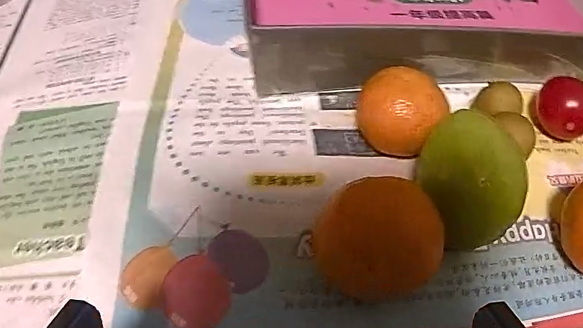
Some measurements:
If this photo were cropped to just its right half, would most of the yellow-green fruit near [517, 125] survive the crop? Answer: Yes
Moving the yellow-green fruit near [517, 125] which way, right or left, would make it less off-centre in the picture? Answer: Left
